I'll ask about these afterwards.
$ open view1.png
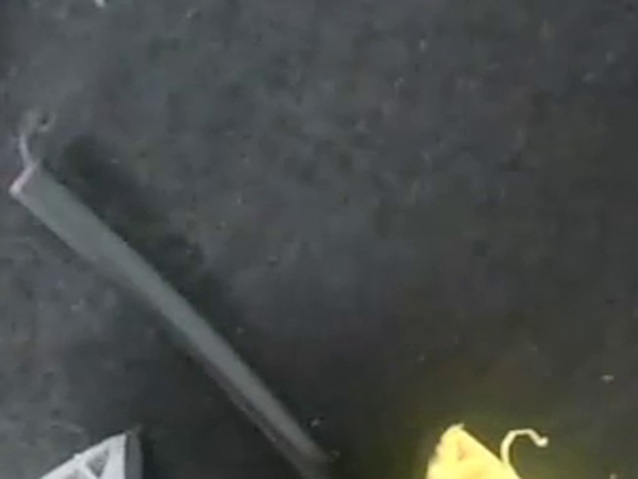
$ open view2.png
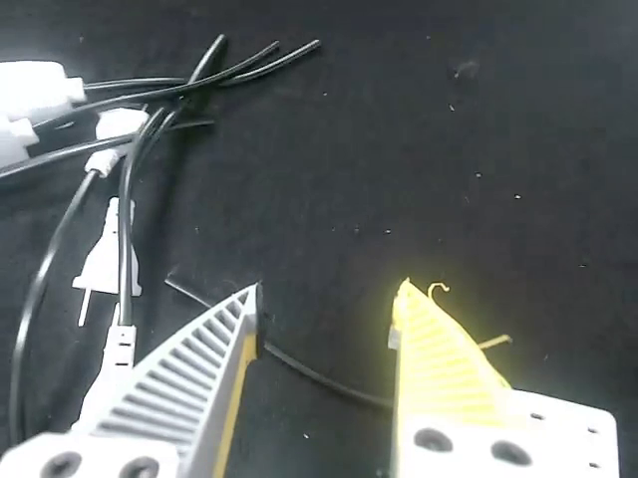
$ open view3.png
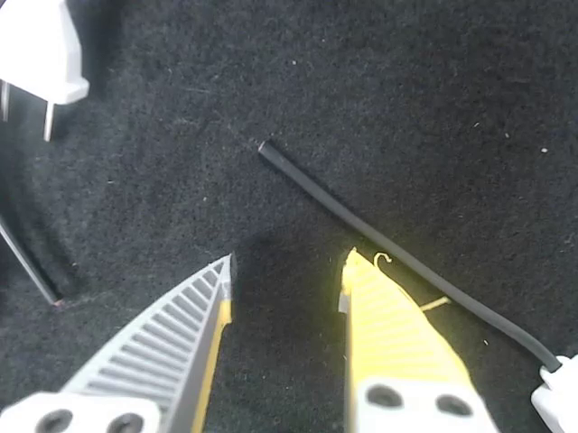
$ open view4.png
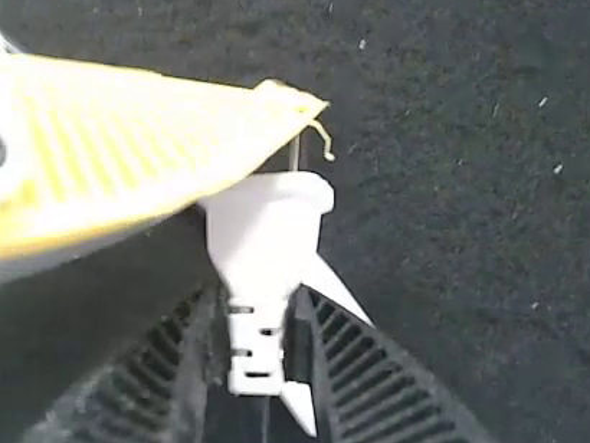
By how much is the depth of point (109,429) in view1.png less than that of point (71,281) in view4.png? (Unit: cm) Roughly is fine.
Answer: 7 centimetres
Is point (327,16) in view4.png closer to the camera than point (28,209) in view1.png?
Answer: no
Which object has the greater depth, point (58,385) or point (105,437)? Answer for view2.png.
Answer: point (58,385)
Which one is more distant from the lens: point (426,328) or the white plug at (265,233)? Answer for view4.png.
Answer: point (426,328)
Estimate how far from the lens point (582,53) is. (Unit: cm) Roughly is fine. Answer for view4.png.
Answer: around 22 centimetres
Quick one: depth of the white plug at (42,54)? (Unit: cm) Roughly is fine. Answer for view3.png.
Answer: around 10 centimetres
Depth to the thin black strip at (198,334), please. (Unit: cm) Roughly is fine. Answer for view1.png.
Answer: around 11 centimetres
